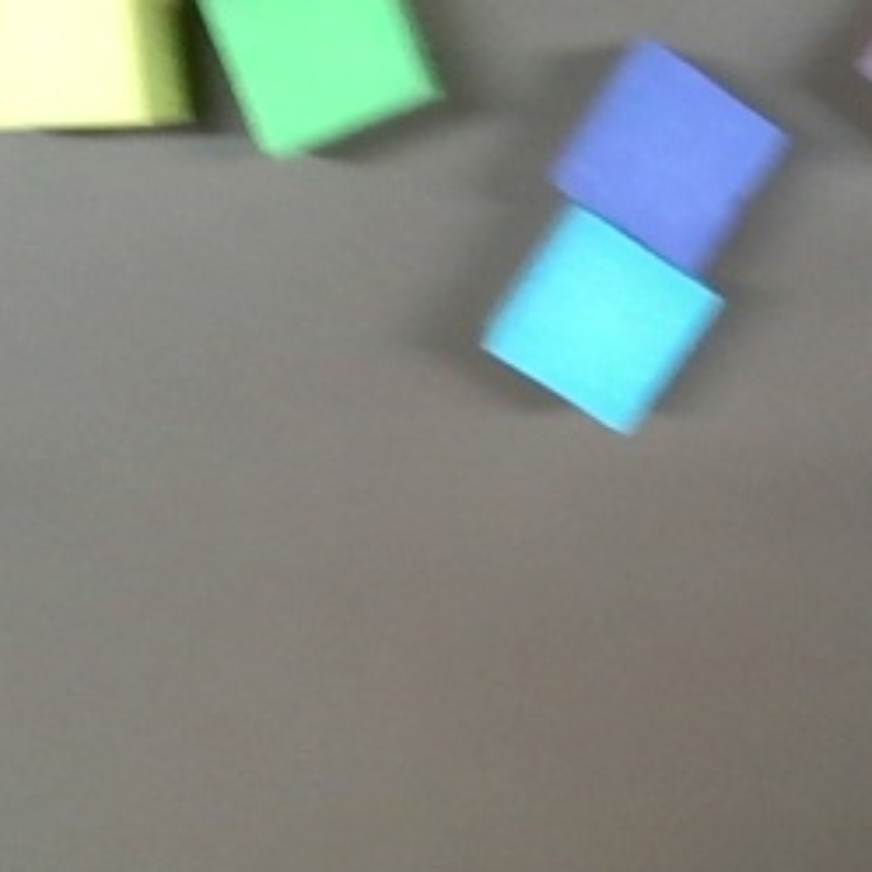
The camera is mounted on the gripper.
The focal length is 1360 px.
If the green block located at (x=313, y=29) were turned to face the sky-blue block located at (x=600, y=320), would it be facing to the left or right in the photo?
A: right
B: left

A

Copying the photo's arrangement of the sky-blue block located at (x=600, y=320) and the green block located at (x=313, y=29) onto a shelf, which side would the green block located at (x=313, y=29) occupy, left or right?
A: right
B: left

B

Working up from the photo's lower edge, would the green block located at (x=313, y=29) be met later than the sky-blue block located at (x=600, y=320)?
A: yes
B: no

A

